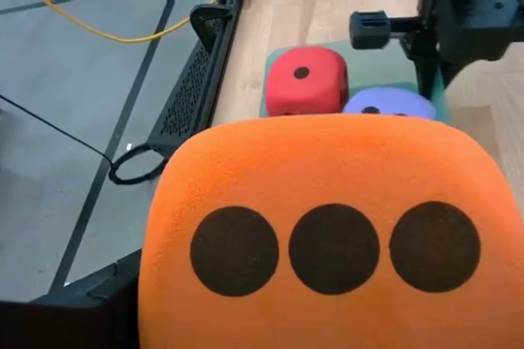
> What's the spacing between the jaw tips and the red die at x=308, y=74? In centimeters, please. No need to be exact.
It measures 25cm.
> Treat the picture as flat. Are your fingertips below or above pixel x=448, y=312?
In the picture, the fingertips are above pixel x=448, y=312.
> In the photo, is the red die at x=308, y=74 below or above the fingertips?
The red die at x=308, y=74 appears above the fingertips in the photo.
